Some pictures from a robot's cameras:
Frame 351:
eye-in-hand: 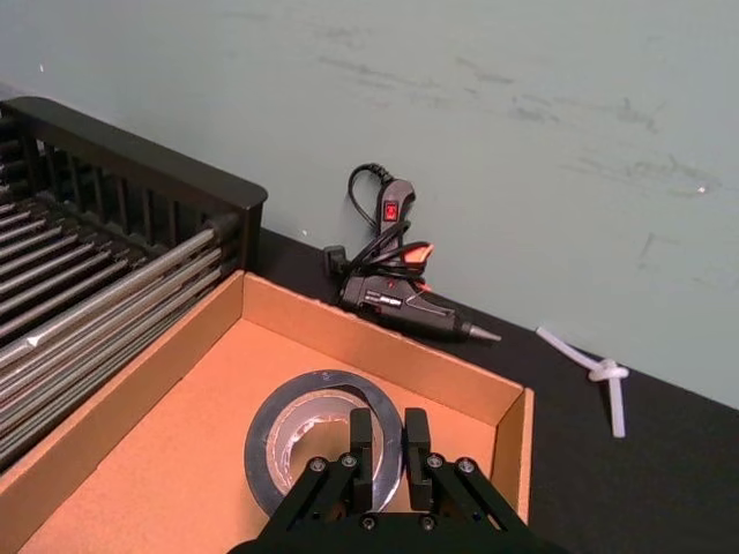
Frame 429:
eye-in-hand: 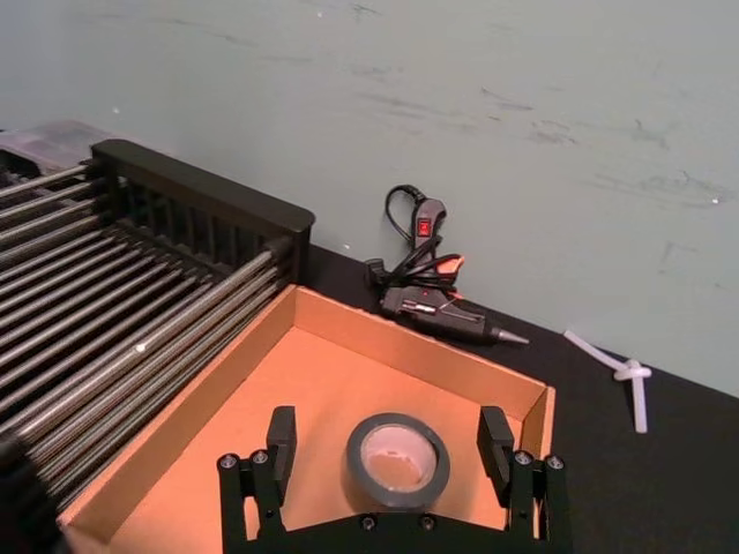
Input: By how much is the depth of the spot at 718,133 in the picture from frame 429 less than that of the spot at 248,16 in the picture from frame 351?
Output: 4cm
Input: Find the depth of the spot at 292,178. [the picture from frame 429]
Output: About 44cm
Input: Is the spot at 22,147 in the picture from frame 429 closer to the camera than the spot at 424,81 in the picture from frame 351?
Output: No
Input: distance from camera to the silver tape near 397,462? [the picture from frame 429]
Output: About 28cm
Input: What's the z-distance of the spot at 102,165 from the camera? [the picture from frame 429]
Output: About 39cm
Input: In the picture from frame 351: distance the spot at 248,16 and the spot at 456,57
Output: About 16cm
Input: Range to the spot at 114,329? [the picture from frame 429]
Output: About 32cm
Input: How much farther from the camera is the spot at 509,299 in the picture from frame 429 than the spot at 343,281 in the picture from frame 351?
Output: 6cm
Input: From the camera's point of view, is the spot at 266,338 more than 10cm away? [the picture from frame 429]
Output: Yes
